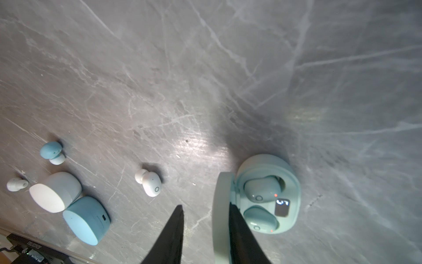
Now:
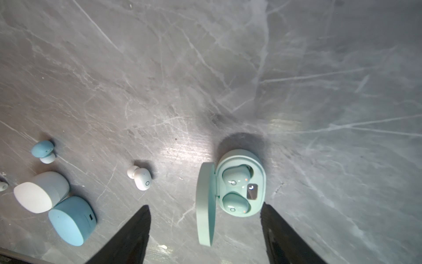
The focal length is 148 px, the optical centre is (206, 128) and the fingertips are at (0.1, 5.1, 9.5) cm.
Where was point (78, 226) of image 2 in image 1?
[91, 228]
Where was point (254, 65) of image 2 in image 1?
[290, 44]
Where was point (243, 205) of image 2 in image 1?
[270, 223]
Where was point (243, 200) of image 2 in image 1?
[270, 217]
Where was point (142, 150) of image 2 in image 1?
[149, 152]
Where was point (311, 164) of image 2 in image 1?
[363, 174]
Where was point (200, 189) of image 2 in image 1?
[219, 206]
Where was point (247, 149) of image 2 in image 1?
[275, 154]
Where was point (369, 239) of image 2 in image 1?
out of view
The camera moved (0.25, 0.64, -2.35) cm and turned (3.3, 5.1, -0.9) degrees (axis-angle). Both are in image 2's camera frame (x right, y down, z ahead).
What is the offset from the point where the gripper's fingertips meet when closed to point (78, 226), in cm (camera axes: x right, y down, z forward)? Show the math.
Match in image 1: (91, 228)
Lens distortion: small
Corrected for the turn = (91, 228) rotated by (-3.3, -5.1, 0.9) degrees = (60, 248)
Disparity in y = 248 - 226 = 22 px
Pixels from centre = 248 - 128 = 120 px
Depth = (focal length · move down - pixels from centre · move ahead) / disparity = (148 · 0.64 - 120 · (-2.35)) / 22 = (94.72 - (-282)) / 22 = 376.72 / 22 = 17.1 cm
Right of the camera ≈ -14.9 cm
Down from the camera ≈ 10.6 cm
Offset = (right, down, depth) - fingertips = (-14.9, 10.6, 17.1) - (0.1, 5.1, 9.5) = (-15.0, 5.5, 7.6) cm
Would the fingertips close on that exact spot? no
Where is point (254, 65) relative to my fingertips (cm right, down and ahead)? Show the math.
Match in image 1: (290, 44)
Lens distortion: small
Corrected for the turn = (290, 44) rotated by (-3.3, -5.1, 0.9) degrees = (272, 59)
Disparity in x = 272 - 254 = 18 px
Pixels from centre = 272 - 206 = 66 px
Depth = (focal length · move right - pixels from centre · move ahead) / disparity = (148 · 0.25 - 66 · (-2.35)) / 18 = (37 - (-155.1)) / 18 = 192.1 / 18 = 10.7 cm
Right of the camera ≈ 3.5 cm
Down from the camera ≈ -4.2 cm
Offset = (right, down, depth) - fingertips = (3.5, -4.2, 10.7) - (0.1, 5.1, 9.5) = (3.4, -9.3, 1.2) cm
Would the fingertips close on that exact spot? no
